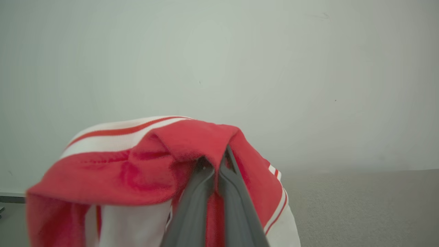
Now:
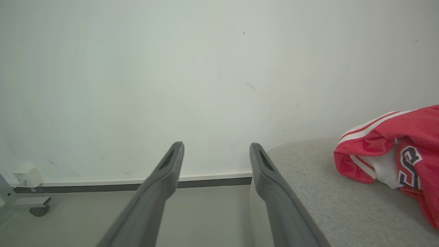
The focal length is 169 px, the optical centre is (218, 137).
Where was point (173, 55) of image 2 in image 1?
[149, 99]
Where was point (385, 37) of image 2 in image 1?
[321, 102]
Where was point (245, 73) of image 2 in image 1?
[208, 119]
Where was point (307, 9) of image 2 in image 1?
[258, 77]
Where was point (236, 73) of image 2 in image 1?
[200, 118]
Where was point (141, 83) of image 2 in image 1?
[119, 117]
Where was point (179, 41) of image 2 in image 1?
[155, 88]
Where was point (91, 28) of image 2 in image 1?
[80, 69]
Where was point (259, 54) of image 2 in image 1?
[220, 105]
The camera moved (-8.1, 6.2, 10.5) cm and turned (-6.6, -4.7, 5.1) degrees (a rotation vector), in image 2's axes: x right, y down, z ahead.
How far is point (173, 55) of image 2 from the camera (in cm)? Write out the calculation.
Same point in image 1: (149, 99)
Lens distortion: small
Without the rotation = (149, 99) rotated by (6.6, 4.7, -5.1) degrees = (159, 85)
Disparity in y = 85 - 55 = 30 px
Pixels from centre = 85 - 137 = -52 px
Depth = (focal length × move down - pixels from centre × move ahead) / disparity = (169 × 6.2 - (-52) × 10.5) / 30 = (1047.8 - (-546)) / 30 = 1593.8 / 30 = 53.1 cm
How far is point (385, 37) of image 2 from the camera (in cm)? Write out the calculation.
Same point in image 1: (321, 102)
Lens distortion: too large to triangulate
Estimated depth ≈ 47.2 cm
